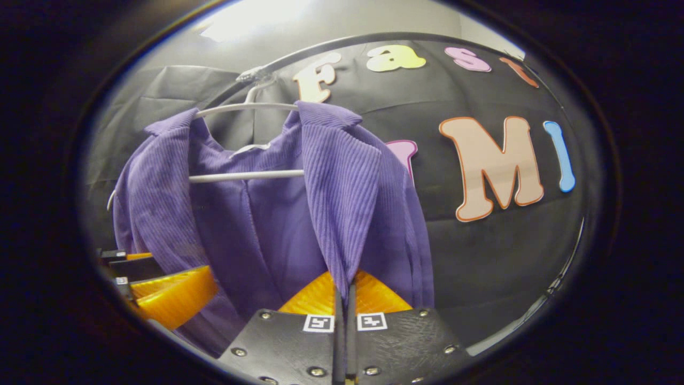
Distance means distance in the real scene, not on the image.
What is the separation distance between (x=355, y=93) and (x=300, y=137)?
0.46 m

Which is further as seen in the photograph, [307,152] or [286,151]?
[286,151]

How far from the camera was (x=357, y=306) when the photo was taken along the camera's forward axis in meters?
0.08

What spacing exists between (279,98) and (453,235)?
3.066 feet

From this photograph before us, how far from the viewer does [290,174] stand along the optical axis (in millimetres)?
162

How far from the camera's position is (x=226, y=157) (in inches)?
6.28

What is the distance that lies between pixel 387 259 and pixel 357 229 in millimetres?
80

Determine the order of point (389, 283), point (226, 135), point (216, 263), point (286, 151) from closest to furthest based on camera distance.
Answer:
point (216, 263) → point (389, 283) → point (286, 151) → point (226, 135)

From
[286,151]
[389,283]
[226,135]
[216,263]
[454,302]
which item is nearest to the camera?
[216,263]

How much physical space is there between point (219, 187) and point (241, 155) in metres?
0.05

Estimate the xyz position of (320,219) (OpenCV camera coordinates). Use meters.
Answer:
(-0.015, 0.017, 0.115)

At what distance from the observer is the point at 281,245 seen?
6.57 inches

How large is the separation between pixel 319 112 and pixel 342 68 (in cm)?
65.3

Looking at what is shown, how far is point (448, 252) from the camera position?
14.52 inches

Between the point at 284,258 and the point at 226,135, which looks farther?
the point at 226,135

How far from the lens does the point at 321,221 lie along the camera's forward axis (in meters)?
0.12

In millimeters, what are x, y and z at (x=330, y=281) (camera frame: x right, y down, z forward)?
(-9, 68, 108)

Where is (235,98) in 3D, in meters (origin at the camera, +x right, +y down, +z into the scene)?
(-0.549, -0.571, 0.604)

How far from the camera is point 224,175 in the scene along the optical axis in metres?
0.13

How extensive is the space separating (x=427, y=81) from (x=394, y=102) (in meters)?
0.17

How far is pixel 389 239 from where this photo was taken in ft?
0.55

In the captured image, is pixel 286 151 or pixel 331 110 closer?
pixel 331 110

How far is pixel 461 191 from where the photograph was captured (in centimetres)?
35.6
